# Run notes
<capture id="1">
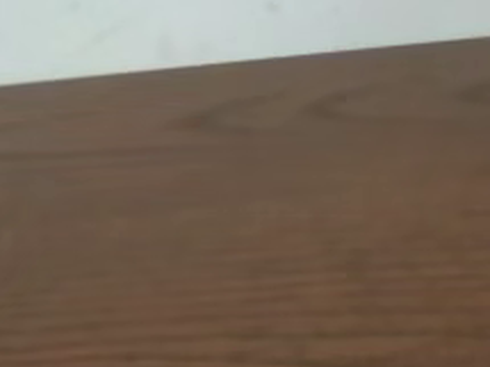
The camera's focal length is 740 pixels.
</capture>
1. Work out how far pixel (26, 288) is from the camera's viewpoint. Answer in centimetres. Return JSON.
{"answer_cm": 40.1}
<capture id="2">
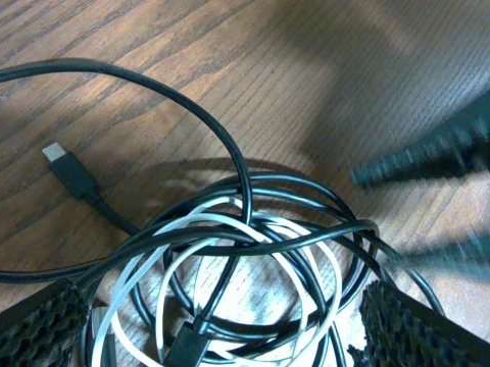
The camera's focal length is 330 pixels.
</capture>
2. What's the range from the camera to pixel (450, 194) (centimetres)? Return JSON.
{"answer_cm": 23.9}
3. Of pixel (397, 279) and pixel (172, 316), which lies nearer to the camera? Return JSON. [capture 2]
{"answer": "pixel (172, 316)"}
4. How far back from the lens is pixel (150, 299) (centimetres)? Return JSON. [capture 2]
{"answer_cm": 15.7}
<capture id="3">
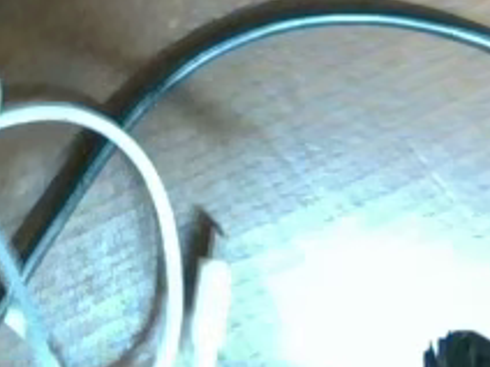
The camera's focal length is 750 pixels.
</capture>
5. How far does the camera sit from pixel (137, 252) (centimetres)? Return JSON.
{"answer_cm": 16.7}
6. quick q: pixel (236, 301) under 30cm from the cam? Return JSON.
{"answer": true}
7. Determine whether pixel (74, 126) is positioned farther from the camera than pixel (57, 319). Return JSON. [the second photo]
{"answer": true}
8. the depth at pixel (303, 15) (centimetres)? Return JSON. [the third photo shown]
{"answer_cm": 16.3}
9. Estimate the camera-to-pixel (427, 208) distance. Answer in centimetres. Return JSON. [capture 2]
{"answer_cm": 22.9}
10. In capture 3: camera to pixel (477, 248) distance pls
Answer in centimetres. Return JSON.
{"answer_cm": 18.7}
